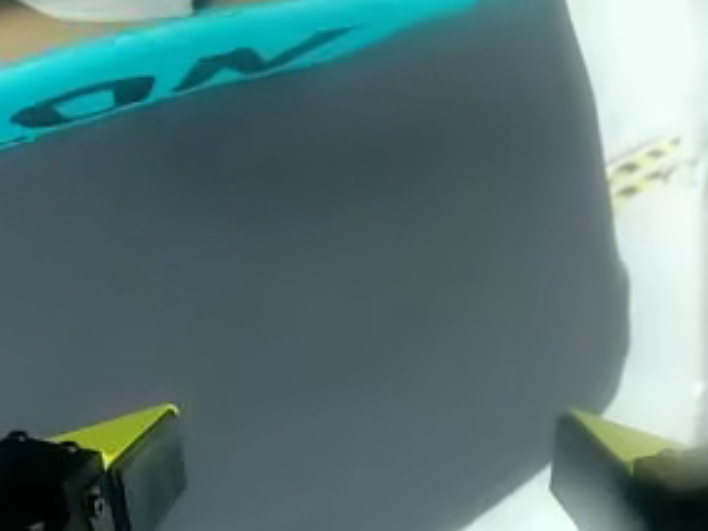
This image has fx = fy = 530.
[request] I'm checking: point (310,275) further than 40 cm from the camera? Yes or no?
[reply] No
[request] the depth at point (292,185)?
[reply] Roughly 28.3 cm
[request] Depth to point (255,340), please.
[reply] Roughly 29.3 cm
